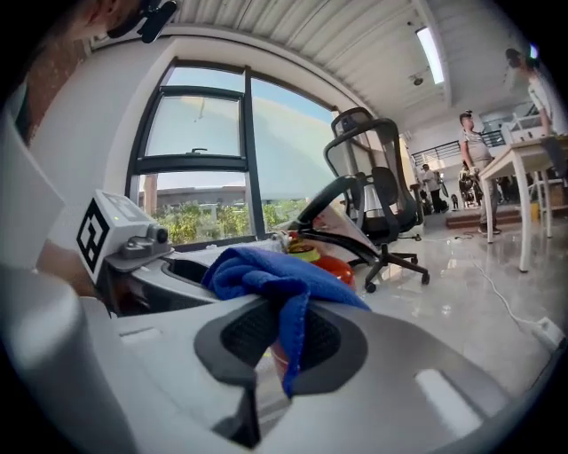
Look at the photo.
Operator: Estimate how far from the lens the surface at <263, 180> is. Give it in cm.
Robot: Depth: 114.5 centimeters.
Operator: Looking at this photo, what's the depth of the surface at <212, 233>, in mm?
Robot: It's 936 millimeters away.
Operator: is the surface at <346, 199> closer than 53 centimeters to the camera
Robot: No.
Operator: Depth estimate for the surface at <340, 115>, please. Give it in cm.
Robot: It's 69.5 centimeters away.
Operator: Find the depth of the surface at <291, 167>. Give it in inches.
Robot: That's 52.6 inches.
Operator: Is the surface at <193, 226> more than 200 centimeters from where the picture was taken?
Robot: No.
